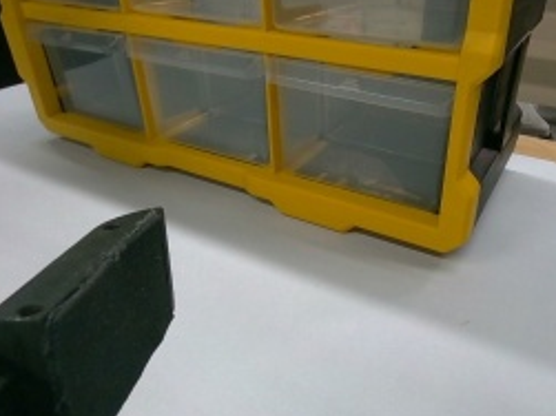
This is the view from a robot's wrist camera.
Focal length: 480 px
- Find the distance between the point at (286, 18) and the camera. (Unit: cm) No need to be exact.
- 28 centimeters
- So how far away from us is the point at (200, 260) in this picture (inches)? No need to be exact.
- 12 inches
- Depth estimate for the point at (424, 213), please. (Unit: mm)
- 278 millimeters
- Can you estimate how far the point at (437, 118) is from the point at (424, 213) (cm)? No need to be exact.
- 6 centimeters
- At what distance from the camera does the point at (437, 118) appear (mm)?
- 249 millimeters
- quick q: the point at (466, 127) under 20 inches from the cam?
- yes
